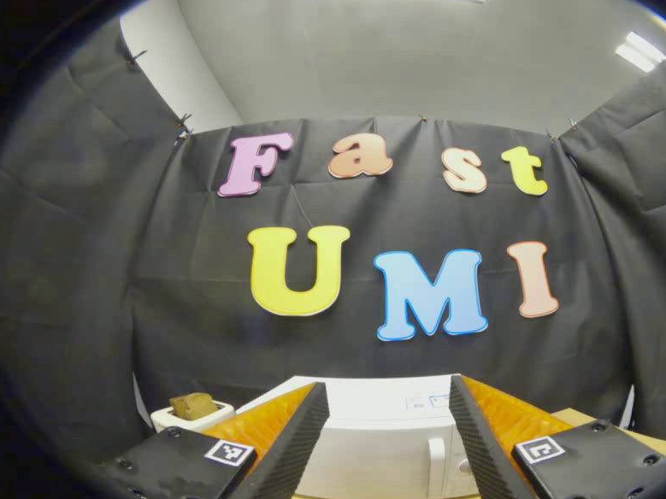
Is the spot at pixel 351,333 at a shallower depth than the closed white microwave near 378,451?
No.
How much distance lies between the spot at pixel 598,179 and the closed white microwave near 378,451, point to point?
54.2 inches.
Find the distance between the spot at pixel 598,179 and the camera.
28.8 inches.
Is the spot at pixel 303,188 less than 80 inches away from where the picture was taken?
Yes.
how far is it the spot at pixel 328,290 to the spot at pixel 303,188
18.7 inches.
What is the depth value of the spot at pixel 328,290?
34.7 inches.
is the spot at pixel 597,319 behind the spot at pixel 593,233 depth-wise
No.
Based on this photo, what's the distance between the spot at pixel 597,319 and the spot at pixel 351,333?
35.5 inches.
